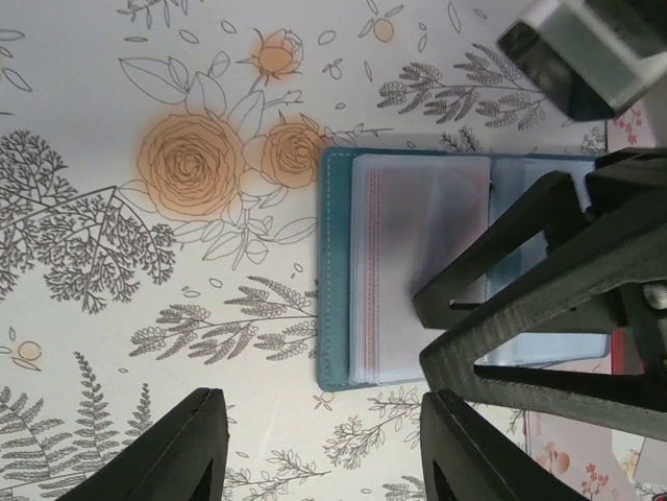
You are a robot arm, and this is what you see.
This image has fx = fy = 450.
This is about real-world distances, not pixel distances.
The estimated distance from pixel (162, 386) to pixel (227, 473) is 4.8 centimetres.
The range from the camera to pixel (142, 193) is 16.7 centimetres.
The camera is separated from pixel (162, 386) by 17.8 centimetres.
